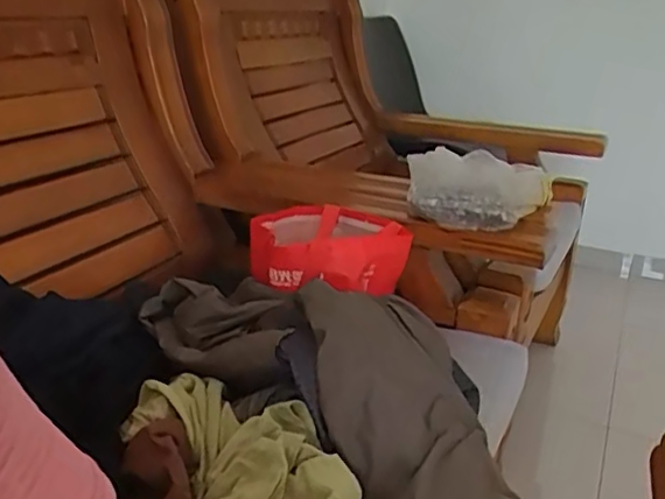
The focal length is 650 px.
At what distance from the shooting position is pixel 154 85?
3.732 feet

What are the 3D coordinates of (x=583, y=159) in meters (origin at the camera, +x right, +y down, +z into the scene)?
(0.558, -0.201, 1.449)

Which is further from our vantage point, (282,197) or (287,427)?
(282,197)

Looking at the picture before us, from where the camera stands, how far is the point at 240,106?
1.360 metres

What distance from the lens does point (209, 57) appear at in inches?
50.12

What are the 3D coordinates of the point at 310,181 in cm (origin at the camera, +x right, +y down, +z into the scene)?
(-3.9, -12.4, 119.0)

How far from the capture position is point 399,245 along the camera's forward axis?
911 millimetres

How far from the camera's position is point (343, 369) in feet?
2.007

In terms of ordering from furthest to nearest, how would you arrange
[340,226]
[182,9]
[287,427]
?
[182,9] → [340,226] → [287,427]

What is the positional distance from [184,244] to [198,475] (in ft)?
1.796

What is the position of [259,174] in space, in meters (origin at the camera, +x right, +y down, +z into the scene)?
(-0.137, -0.142, 1.231)

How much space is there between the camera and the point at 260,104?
141.2 cm

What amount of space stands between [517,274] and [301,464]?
0.622 metres

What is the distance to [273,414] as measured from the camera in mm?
625

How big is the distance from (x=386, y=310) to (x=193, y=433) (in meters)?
0.237

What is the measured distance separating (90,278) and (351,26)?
4.098 feet

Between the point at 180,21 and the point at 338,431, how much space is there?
95.4 centimetres

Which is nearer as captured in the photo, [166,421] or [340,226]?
[166,421]

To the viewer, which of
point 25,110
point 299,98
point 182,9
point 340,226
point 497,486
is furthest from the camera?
point 299,98

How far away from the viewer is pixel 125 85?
1093mm

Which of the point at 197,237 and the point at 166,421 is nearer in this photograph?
the point at 166,421

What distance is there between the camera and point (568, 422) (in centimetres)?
148.3

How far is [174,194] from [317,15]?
81.3 cm
